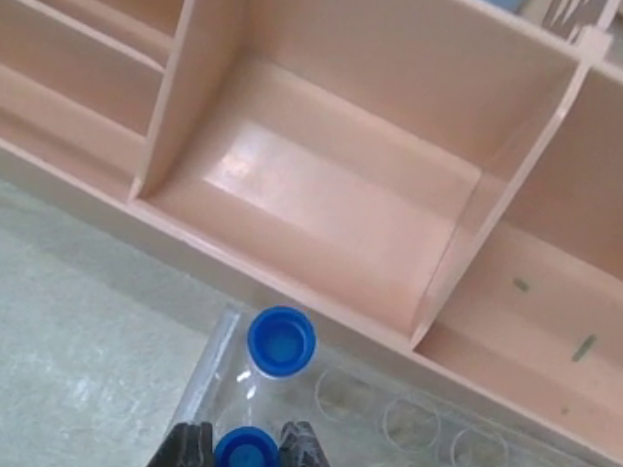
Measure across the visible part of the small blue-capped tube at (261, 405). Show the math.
Actual size ≈ 1.7 cm
Endpoints: (231, 397), (287, 413)
Size in pixels = √((287 − 231)² + (413 − 397)²) = 58 px
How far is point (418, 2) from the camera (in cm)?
15.9
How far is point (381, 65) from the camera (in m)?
0.19
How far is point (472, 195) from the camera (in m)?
0.20
